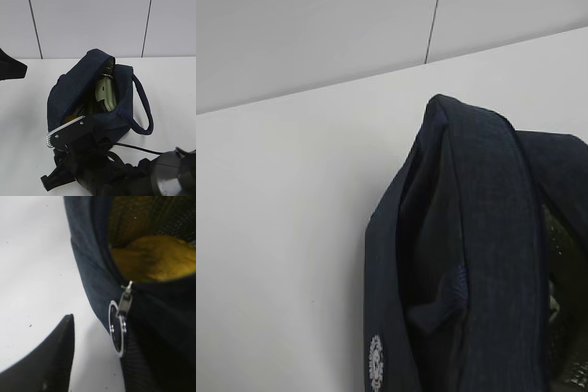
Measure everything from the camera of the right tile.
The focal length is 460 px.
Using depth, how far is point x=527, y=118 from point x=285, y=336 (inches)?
14.6

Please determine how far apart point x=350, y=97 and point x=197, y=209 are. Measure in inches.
8.4

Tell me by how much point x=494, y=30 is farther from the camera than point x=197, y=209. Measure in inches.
8.3

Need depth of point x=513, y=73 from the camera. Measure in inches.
24.0

